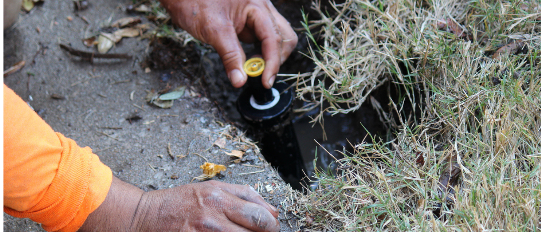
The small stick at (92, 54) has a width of 8 millimetres.
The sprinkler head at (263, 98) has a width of 54 millimetres.
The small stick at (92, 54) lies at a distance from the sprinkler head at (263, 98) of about 193 millimetres.
